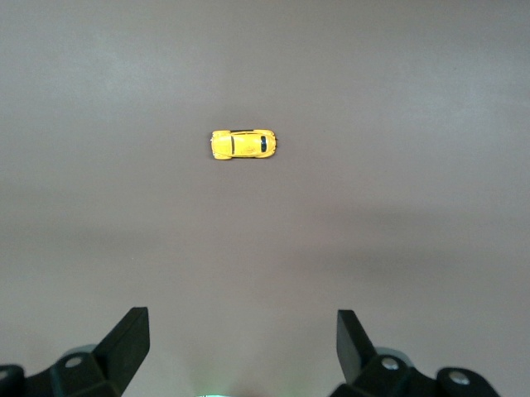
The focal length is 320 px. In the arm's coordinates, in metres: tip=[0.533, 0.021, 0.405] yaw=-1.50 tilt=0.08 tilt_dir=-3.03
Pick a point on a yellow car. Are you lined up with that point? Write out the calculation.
Yellow car: pixel (257, 144)
Spot straight below the gripper: (257, 188)
Offset right in the image ≈ 0.002 m
Offset up in the image ≈ 0.079 m
Image right, in the arm's axes = (cos(yaw), sin(yaw)) = (cos(-1.50), sin(-1.50)) = (0.071, -0.997)
Image up, in the arm's axes = (-sin(yaw), cos(yaw)) = (0.997, 0.071)
Move = offset right × image right + offset up × image up = 0.002 × (0.071, -0.997) + 0.079 × (0.997, 0.071) = (0.079, 0.004) m
Target = tip + move = (0.533, 0.021) + (0.079, 0.004) = (0.612, 0.025) m
Length of the move = √(0.079² + 0.004²) = 0.079 m
Lined up (within 0.02 m)? 0.079 ≥ 0.02, so no
